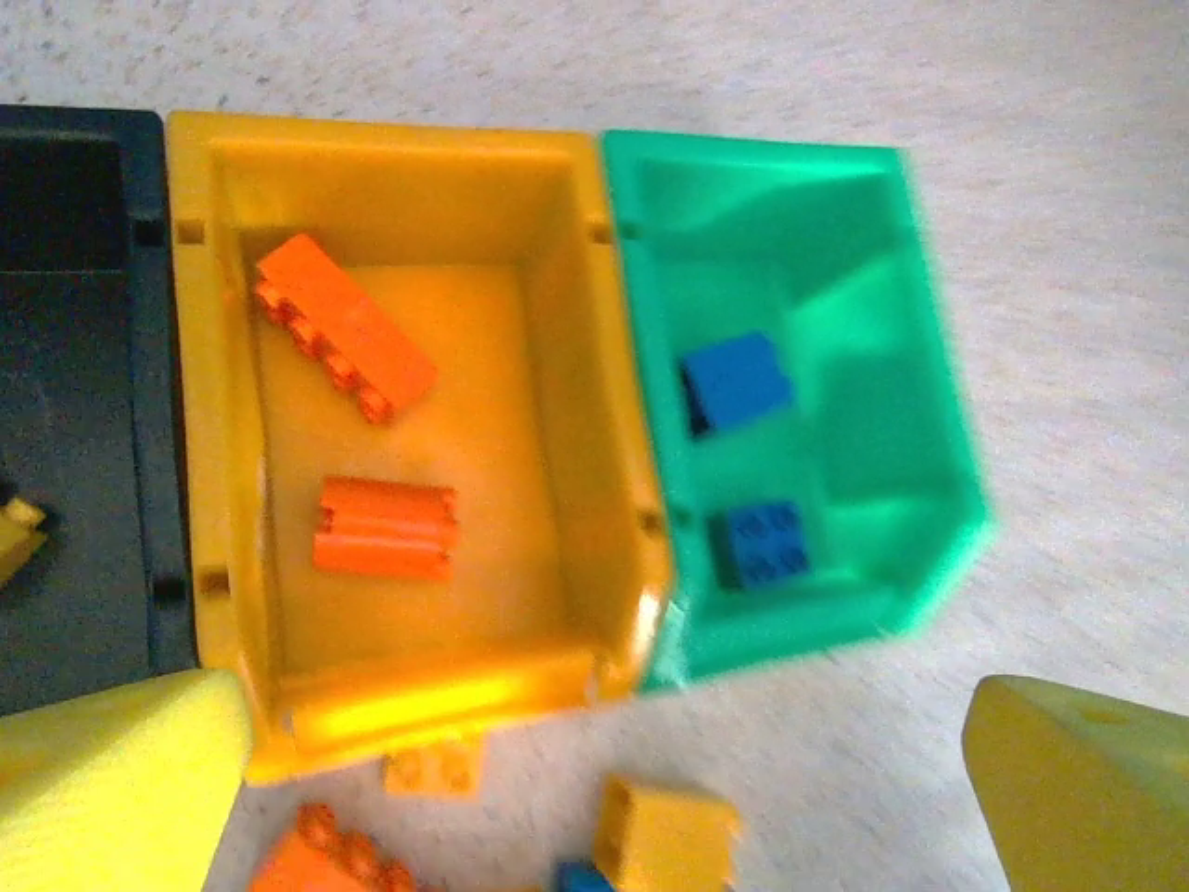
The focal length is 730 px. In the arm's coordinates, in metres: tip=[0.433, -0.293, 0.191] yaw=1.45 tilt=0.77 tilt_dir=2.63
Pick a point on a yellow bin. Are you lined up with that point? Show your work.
Yellow bin: pixel (580, 372)
Where the gripper would land, going straight down: (448, 651)
Offset right in the picture ≈ 0.034 m
Offset up in the picture ≈ 0.087 m
Picture right, in the arm's axes = (cos(yaw), sin(yaw)) = (cos(1.45), sin(1.45)) = (0.121, 0.993)
Picture up, in the arm's axes = (-sin(yaw), cos(yaw)) = (-0.993, 0.121)
Move = offset right × picture right + offset up × picture up = 0.034 × (0.121, 0.993) + 0.087 × (-0.993, 0.121) = (-0.082, 0.044) m
New position = tip + move = (0.433, -0.293) + (-0.082, 0.044) = (0.351, -0.249) m
Distance to move = √((-0.082)² + 0.044²) = 0.093 m
Lined up (within 0.02 m)? 0.093 ≥ 0.02, so no
